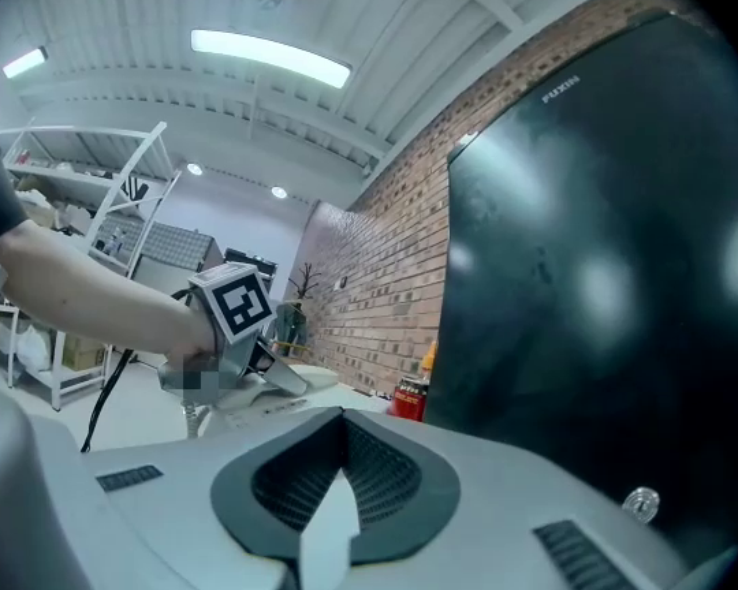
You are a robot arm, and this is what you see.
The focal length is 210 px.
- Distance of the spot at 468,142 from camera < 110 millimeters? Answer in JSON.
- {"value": false}
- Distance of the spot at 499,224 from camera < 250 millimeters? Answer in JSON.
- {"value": true}
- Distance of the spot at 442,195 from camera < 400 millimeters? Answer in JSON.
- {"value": false}
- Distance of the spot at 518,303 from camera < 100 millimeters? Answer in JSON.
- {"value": false}
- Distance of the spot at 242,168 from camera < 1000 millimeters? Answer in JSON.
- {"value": false}
